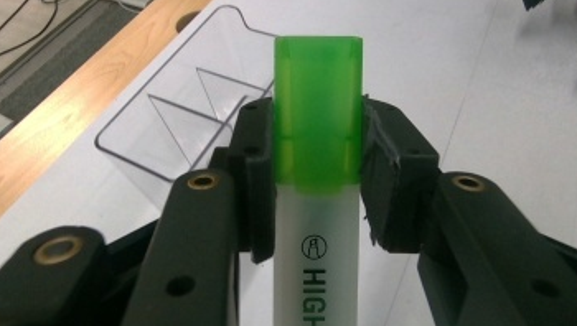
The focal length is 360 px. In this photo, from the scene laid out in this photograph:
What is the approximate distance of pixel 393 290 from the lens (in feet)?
0.76

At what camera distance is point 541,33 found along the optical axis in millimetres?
344

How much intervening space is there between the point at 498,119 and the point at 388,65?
10.8cm

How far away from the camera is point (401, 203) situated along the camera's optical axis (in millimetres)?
83

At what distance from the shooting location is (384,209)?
0.09m

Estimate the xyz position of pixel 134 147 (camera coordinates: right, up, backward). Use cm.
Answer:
(-9.3, 0.9, -21.7)

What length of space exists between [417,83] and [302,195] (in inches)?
10.56

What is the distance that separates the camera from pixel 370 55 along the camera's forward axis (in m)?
0.35

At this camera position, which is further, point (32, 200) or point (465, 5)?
point (465, 5)

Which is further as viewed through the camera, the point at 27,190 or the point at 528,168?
the point at 27,190

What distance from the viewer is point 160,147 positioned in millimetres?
240

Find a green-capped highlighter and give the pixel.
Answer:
(317,130)

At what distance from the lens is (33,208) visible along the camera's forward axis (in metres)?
0.29

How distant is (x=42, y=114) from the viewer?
37.7 centimetres

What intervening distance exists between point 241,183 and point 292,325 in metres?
0.04

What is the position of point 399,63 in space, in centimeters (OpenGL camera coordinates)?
(10.6, 9.5, -33.9)

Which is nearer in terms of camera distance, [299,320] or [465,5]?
[299,320]

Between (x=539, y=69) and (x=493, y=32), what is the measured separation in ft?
0.20
